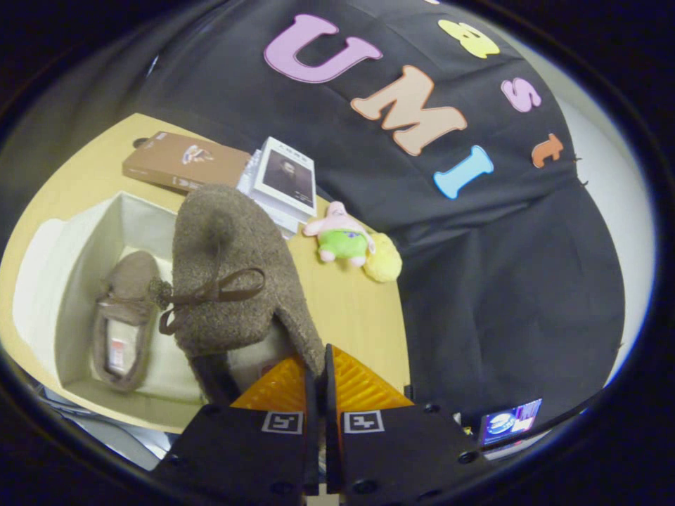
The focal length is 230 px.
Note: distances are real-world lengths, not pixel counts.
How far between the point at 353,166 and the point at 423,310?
91.2 cm

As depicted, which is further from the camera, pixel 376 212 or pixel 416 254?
pixel 416 254

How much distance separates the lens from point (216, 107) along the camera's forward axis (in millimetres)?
554

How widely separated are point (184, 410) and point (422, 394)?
1.221 meters

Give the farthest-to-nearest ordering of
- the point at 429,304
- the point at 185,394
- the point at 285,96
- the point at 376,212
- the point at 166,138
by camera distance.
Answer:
1. the point at 429,304
2. the point at 376,212
3. the point at 285,96
4. the point at 166,138
5. the point at 185,394

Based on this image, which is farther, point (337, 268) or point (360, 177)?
point (360, 177)

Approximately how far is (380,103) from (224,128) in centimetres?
54.6

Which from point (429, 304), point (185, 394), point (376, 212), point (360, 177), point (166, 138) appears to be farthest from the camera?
point (429, 304)

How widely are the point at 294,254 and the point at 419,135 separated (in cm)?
66.0

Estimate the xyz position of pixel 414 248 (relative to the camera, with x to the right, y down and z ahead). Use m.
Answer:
(0.419, -0.031, 1.208)

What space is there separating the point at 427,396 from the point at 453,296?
65.3 cm

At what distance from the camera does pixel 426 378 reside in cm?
101.2

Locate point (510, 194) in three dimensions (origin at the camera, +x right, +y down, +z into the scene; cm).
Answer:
(89.9, -35.6, 90.5)

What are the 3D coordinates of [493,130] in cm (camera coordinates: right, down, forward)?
(64.5, -57.7, 63.8)

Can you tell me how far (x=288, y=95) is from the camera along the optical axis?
22.41 inches

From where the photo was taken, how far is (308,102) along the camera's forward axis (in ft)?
1.964

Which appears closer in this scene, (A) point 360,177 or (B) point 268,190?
(B) point 268,190

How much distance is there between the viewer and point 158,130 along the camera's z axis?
0.433 m

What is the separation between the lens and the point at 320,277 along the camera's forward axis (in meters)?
0.596

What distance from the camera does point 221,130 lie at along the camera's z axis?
2.100 feet

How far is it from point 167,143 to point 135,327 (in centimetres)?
47.3

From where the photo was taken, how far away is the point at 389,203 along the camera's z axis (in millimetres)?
973

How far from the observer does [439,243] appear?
1194 mm
